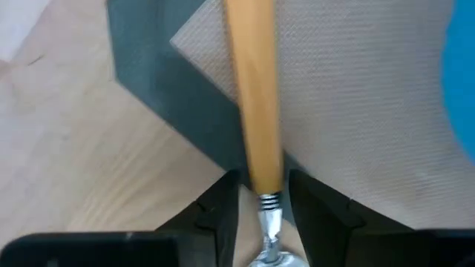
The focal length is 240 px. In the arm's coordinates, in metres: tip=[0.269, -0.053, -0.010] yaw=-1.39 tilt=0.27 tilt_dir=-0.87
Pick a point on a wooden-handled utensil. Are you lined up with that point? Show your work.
Wooden-handled utensil: at (253, 96)
Spot straight below the gripper: (261, 177)
Gap right in the picture: about -0.007 m
Gap up in the picture: about 0.037 m
Picture right, in the arm's axes = (cos(yaw), sin(yaw)) = (cos(-1.39), sin(-1.39)) = (0.180, -0.984)
Picture up, in the arm's axes = (-sin(yaw), cos(yaw)) = (0.984, 0.180)
Move = gap right * picture right + gap up * picture up = -0.007 * (0.180, -0.984) + 0.037 * (0.984, 0.180) = (0.035, 0.014) m
Target = tip + move = (0.269, -0.053) + (0.035, 0.014) = (0.304, -0.039) m
Distance to move = sqrt(0.035^2 + 0.014^2) = 0.038 m
Lined up (within 0.02 m)? 0.038 >= 0.02, so no
